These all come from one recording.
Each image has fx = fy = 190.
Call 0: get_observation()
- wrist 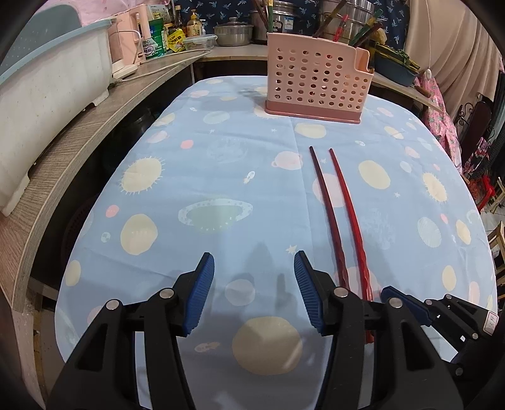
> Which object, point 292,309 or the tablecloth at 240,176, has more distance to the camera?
tablecloth at 240,176
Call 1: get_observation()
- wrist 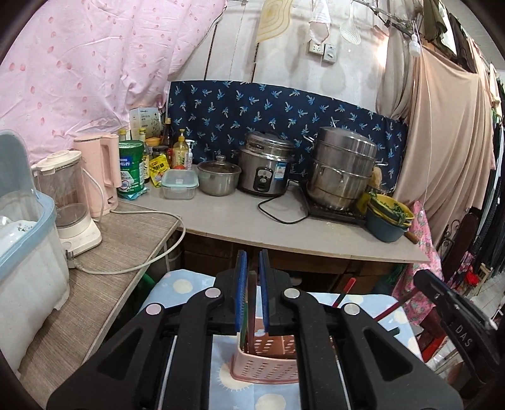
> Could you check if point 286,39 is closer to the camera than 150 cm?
Yes.
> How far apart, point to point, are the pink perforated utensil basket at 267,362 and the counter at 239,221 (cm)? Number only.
50.2
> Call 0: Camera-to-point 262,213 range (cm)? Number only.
19.4
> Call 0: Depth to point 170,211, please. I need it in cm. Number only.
19.5
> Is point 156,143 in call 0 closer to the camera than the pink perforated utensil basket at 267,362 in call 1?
No.
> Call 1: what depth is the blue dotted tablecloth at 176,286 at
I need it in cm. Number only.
40.8
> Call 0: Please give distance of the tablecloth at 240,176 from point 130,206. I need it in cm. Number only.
13.7
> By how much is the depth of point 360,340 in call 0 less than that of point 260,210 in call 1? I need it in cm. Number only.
70.8
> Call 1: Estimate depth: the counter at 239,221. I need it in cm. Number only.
65.9
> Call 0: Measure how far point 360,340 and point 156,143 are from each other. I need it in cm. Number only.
32.2
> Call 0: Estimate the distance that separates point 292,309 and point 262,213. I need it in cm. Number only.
9.7
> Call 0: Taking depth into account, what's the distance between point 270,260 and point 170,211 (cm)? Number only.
11.6
